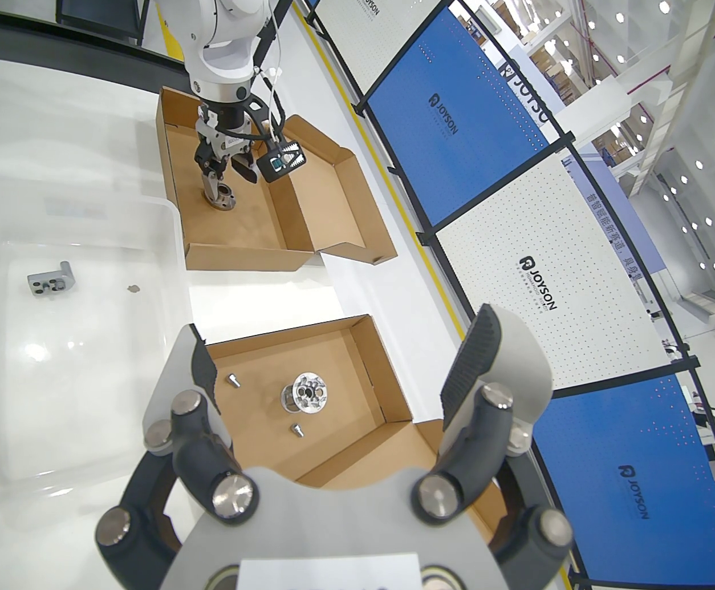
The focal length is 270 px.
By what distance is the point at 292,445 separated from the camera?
392 millimetres

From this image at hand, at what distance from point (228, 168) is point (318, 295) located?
304 mm

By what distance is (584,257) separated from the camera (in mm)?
1640

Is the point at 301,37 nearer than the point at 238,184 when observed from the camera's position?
No

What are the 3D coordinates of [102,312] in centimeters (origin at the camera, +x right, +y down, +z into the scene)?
(-30.7, 2.2, 30.7)

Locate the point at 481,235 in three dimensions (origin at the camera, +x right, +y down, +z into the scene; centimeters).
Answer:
(88.1, -41.0, 195.5)

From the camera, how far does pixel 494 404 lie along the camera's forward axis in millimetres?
75

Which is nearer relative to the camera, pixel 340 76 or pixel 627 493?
pixel 627 493

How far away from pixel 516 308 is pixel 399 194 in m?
1.263

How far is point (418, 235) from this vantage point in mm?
2248

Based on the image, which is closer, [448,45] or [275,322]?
[275,322]

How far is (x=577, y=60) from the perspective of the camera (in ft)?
8.612

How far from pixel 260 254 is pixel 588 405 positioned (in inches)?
84.96

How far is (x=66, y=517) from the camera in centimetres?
22.2

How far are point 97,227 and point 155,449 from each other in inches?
15.44

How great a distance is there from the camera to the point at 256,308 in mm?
440

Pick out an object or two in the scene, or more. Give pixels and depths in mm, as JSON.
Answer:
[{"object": "grey bracket", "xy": [52, 278], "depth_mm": 281}, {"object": "flange", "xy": [224, 201], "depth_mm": 466}]

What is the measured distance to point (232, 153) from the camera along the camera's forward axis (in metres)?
0.403
